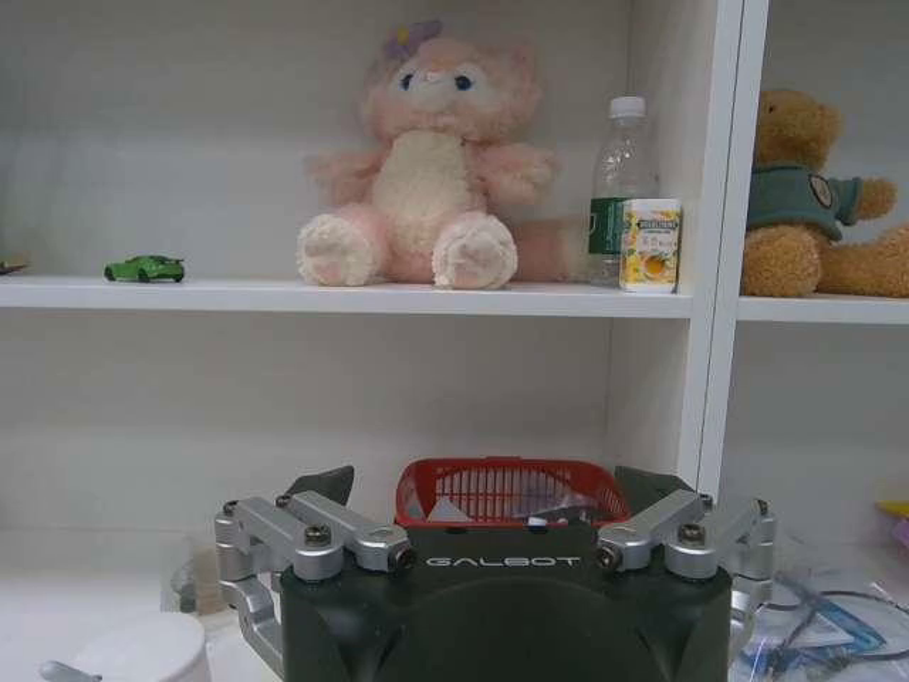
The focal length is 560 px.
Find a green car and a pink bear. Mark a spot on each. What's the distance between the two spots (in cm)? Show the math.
Green car: at (145, 269), depth ≈ 50.6 cm
Pink bear: at (421, 157), depth ≈ 55.1 cm
Difference in the image plane ≈ 27.3 cm
Depth difference = 55.1 - 50.6 = 4.5 cm
Straight-line distance = √(difference in the image plane² + depth difference²) = √(27.3² + 4.5²) = 27.7 cm
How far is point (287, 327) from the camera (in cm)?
70.7
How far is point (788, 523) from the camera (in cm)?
75.2
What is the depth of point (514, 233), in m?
0.638
